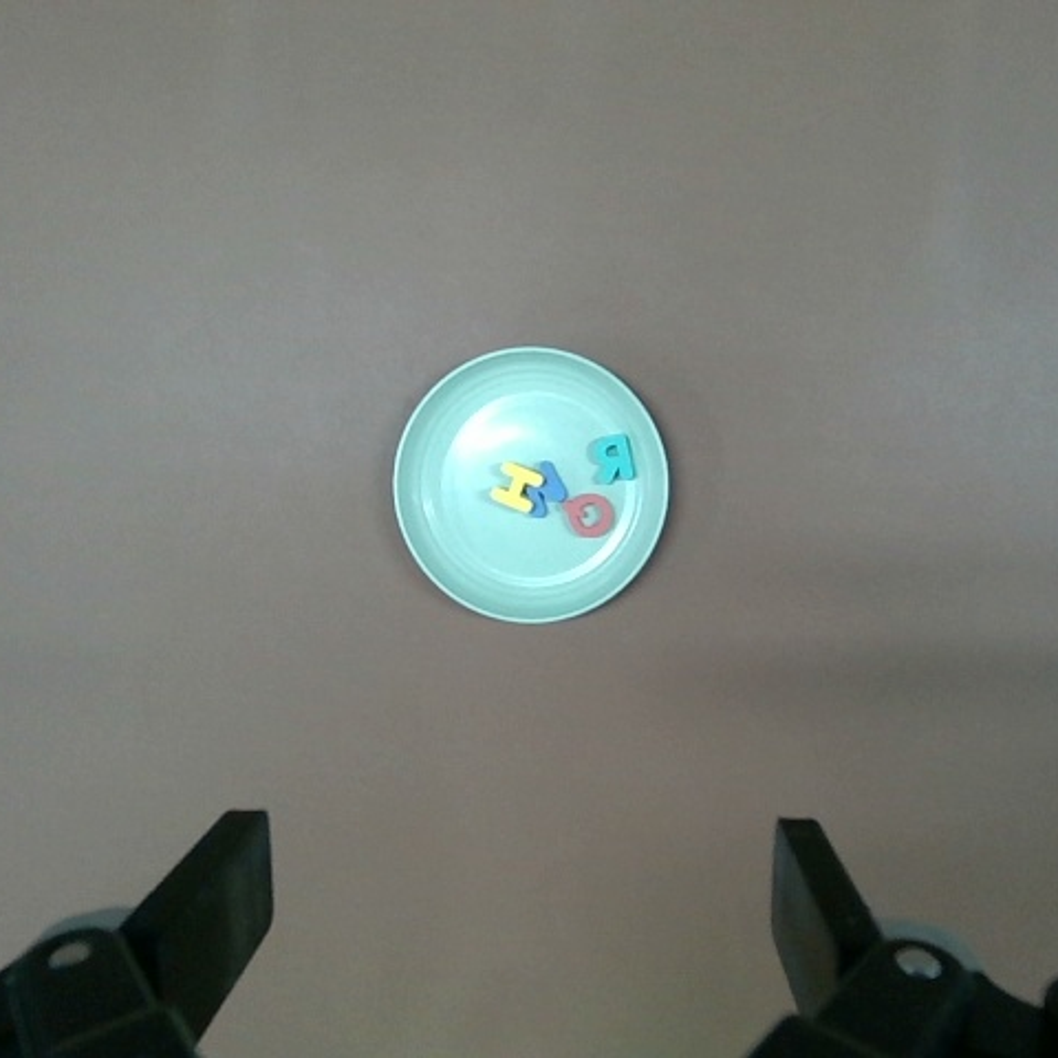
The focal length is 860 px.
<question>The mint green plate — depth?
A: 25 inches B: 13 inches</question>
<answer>A: 25 inches</answer>
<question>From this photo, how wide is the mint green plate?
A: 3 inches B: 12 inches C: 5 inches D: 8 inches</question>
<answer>D: 8 inches</answer>
